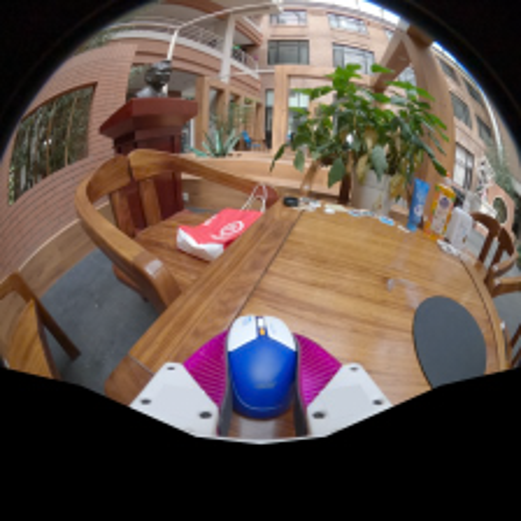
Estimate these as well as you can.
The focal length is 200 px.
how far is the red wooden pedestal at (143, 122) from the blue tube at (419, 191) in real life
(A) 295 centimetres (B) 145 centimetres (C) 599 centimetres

B

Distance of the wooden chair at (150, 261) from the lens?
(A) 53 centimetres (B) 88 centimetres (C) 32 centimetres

C

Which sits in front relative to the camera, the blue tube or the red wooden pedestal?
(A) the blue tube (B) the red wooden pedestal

A

